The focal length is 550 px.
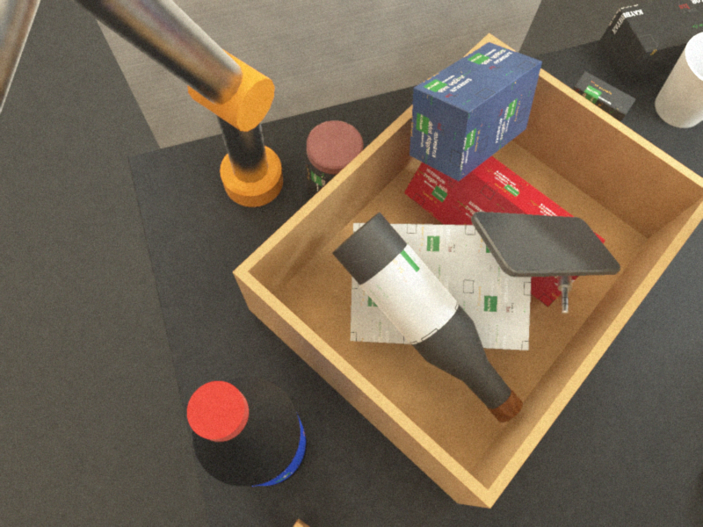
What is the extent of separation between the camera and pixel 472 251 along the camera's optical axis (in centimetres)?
55.8

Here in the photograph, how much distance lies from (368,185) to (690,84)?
417mm

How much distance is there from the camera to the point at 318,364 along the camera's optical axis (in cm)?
54.8

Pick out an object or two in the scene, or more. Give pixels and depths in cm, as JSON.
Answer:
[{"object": "jar", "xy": [329, 153], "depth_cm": 59.5}, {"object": "plug", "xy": [565, 287], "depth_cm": 55.7}, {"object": "box", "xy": [472, 109], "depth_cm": 50.0}]

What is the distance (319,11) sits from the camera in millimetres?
953

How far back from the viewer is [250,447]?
0.352m

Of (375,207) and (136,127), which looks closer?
(375,207)

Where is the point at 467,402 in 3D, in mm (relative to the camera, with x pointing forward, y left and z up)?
(593, -124, -149)

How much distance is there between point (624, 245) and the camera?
2.201ft

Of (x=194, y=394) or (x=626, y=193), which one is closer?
(x=194, y=394)

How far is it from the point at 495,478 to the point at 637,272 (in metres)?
0.274

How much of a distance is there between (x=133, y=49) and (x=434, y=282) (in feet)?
2.243

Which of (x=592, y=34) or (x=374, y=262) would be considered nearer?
(x=374, y=262)

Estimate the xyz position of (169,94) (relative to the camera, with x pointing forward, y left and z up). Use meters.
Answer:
(1.014, 0.334, 0.310)

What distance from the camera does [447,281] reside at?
563mm

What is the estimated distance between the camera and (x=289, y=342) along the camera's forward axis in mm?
587

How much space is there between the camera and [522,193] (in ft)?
1.971

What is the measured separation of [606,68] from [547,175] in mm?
208
